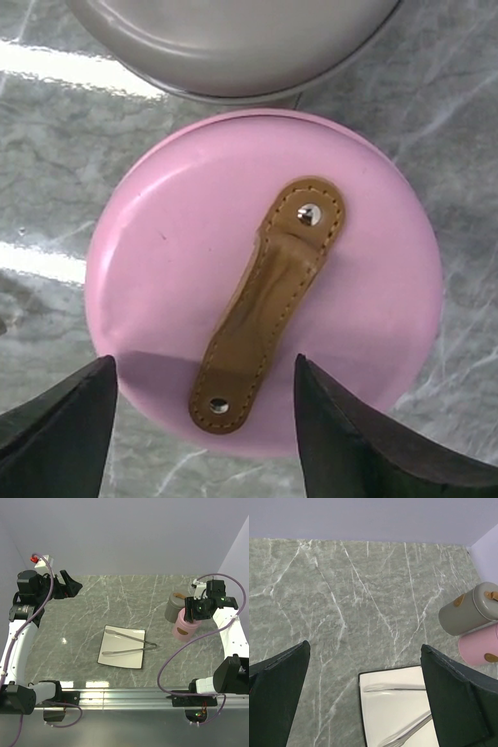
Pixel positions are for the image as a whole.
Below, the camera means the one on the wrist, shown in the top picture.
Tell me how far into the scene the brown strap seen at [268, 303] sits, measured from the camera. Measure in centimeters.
13
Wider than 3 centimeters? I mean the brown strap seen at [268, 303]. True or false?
False.
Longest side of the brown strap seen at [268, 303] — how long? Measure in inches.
3
